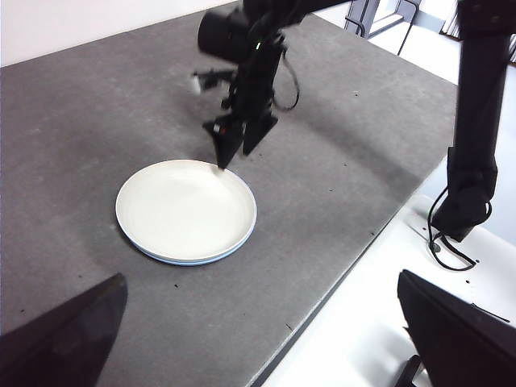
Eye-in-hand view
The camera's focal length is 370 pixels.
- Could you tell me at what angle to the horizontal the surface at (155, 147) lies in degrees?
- 0°
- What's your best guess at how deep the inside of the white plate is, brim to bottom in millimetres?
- 19 millimetres
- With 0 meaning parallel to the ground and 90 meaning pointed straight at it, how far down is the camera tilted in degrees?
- 48°
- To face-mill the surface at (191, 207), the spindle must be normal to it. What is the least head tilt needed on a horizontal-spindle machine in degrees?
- 85°
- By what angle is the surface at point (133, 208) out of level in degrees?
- 24°
